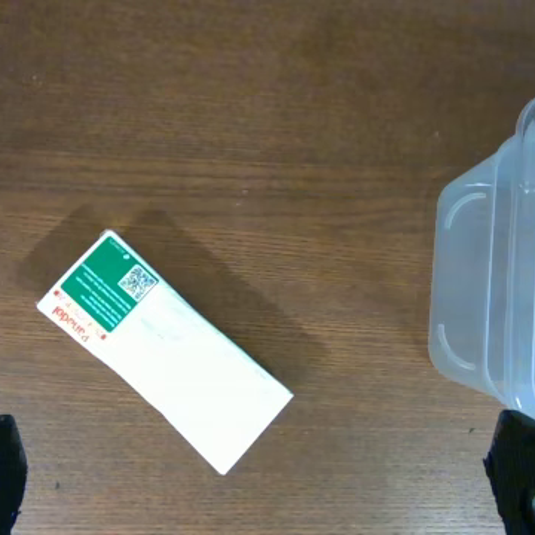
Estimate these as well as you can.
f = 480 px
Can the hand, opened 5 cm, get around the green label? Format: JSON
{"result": true}
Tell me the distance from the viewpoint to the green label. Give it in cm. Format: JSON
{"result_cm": 22.9}
